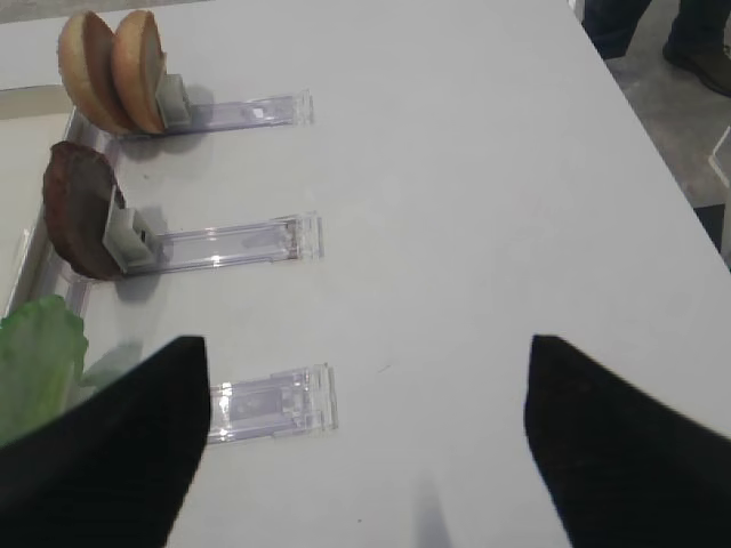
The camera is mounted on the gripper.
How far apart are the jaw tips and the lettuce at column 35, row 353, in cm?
20.6
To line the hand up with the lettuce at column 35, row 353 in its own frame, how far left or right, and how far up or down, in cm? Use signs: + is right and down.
[-15.2, 6.8]
